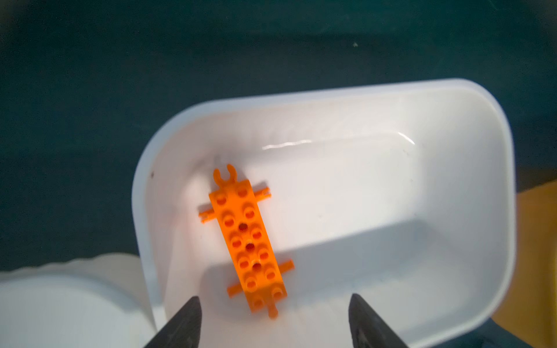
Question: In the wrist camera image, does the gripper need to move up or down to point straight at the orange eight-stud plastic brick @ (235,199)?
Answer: Up

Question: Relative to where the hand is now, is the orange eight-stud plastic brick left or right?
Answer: Left

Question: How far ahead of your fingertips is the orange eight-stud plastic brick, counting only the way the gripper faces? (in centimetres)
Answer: 6 centimetres

